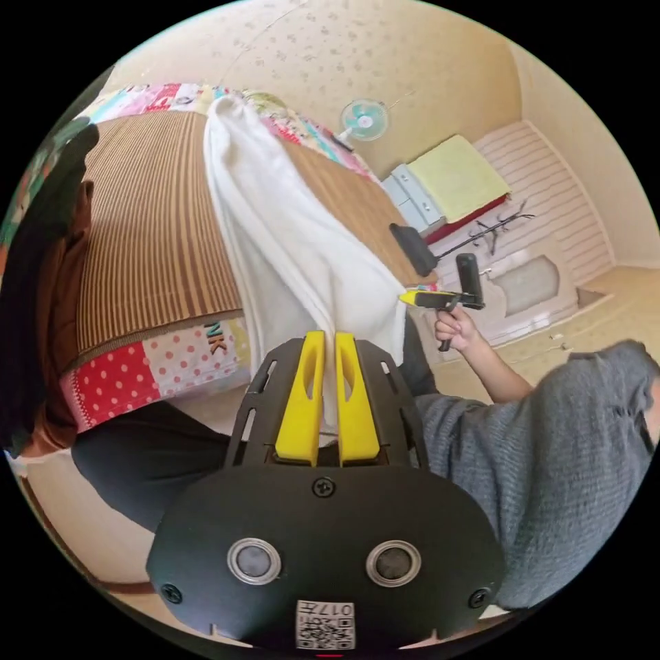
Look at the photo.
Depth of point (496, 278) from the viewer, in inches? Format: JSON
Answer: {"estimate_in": 89.0}
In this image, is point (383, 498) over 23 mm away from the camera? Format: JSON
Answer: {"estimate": true}
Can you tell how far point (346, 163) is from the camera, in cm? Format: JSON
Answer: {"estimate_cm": 105.1}
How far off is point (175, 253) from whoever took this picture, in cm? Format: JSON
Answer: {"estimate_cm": 25.0}
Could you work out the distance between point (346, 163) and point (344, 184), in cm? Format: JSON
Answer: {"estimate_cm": 44.1}
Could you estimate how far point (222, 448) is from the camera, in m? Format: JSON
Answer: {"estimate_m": 0.290}
